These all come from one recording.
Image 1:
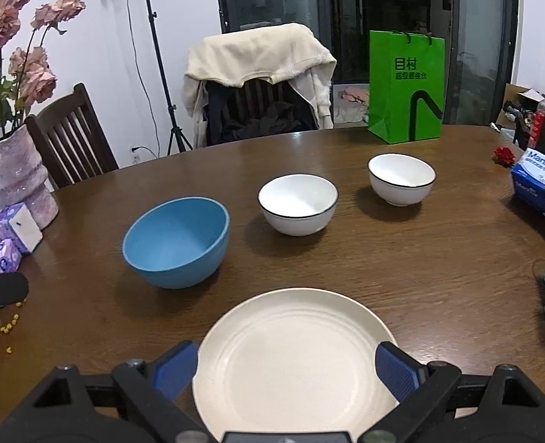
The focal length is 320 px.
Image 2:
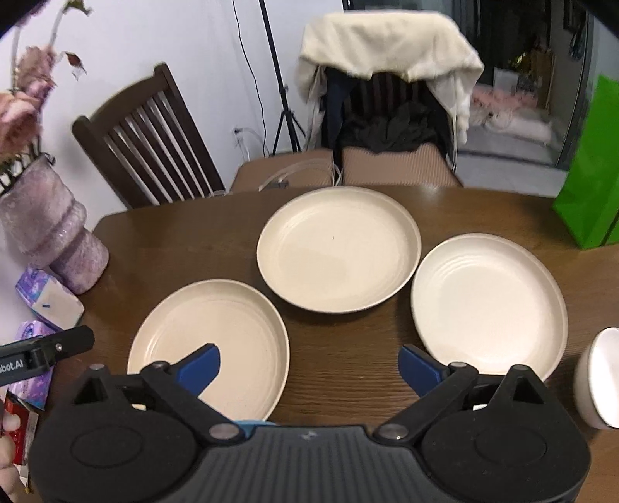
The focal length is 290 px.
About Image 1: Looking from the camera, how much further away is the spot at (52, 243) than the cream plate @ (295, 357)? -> Close to 0.261 meters.
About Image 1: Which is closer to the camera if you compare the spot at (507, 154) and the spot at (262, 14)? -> That would be the spot at (507, 154).
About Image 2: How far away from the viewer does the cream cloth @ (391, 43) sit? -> Looks like 0.720 meters.
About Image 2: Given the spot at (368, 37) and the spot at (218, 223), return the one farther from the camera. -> The spot at (368, 37) is further away.
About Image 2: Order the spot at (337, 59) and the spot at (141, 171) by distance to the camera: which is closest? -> It looks like the spot at (141, 171) is nearer.
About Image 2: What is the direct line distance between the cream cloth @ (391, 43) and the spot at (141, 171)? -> approx 0.916 meters
